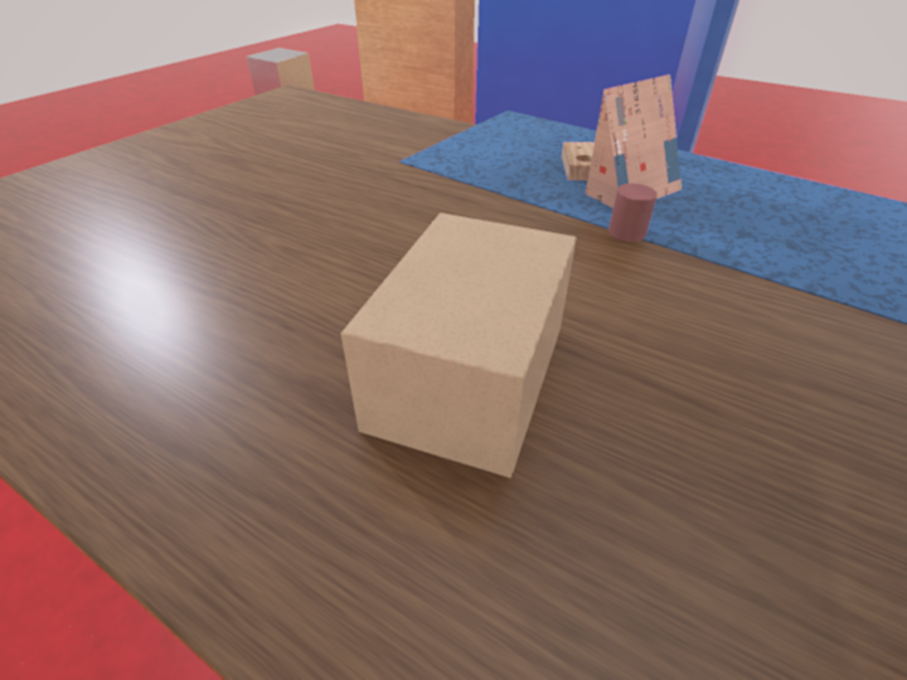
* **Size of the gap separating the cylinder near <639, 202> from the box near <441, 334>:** 148 millimeters
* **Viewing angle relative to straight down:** 49 deg
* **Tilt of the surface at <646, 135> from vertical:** 26 deg
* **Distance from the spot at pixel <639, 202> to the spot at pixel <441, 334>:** 281 millimeters
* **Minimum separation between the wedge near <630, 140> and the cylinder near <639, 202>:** 25 millimeters
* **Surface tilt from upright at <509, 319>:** 90 deg
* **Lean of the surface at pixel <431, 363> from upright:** 1 deg
